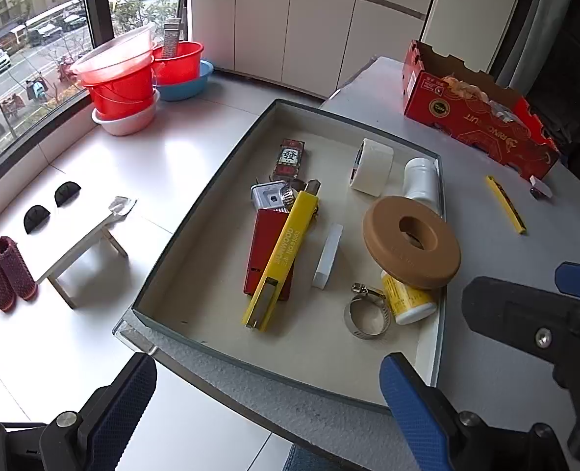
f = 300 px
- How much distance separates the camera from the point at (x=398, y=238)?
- approx. 20.6 cm
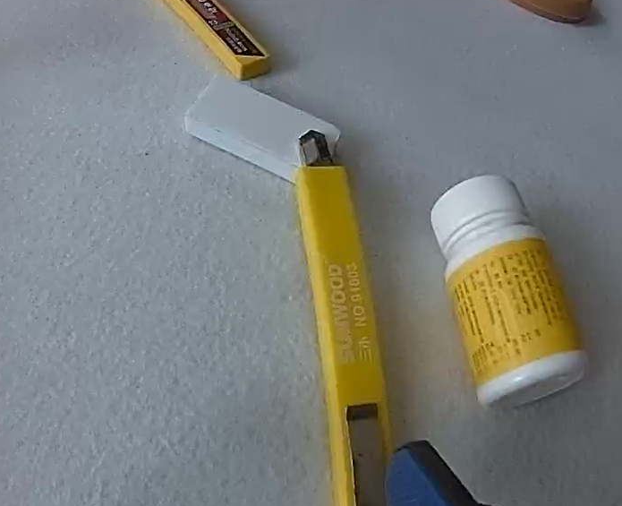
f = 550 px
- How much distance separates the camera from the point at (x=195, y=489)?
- approx. 13.3 cm
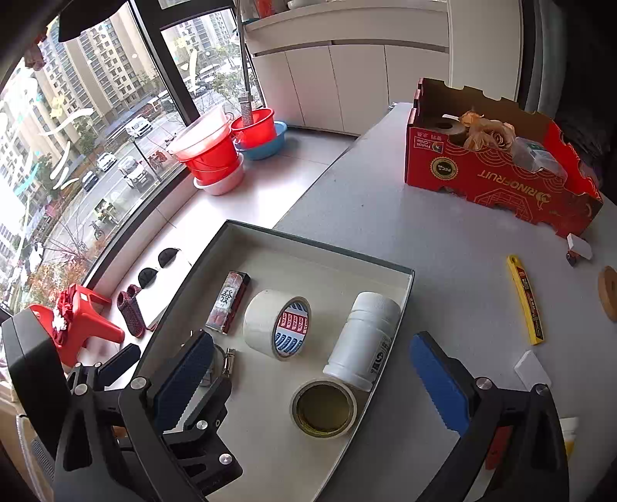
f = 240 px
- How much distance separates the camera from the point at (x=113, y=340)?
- approx. 83.6 cm
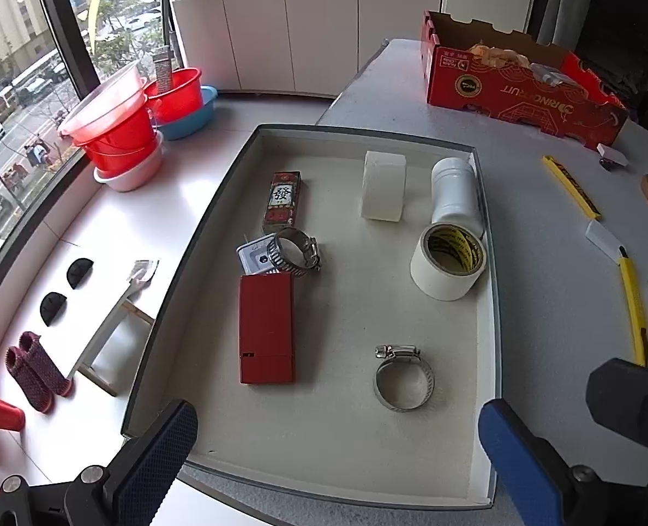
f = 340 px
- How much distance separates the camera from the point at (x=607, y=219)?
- approx. 27.4 cm
